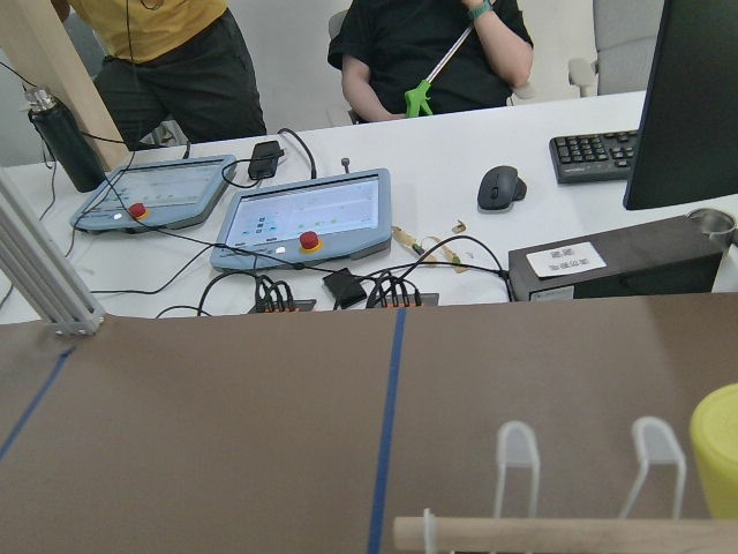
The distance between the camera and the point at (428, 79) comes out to 1400 millimeters.
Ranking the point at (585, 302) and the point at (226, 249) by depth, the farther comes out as the point at (226, 249).
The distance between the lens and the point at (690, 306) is 511 millimeters.
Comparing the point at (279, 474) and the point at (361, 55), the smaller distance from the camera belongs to the point at (279, 474).
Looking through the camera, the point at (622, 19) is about 1512 millimeters away.
